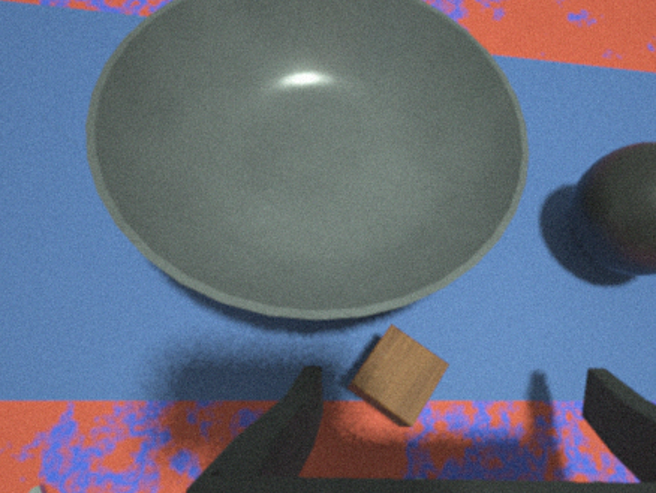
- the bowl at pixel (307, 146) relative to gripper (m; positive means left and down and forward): [+0.07, -0.09, +0.08]
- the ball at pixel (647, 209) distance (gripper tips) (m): 0.10
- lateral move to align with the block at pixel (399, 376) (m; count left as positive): +0.02
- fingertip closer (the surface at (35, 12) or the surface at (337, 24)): surface at (337, 24)
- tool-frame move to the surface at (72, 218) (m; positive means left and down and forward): [+0.16, -0.06, +0.04]
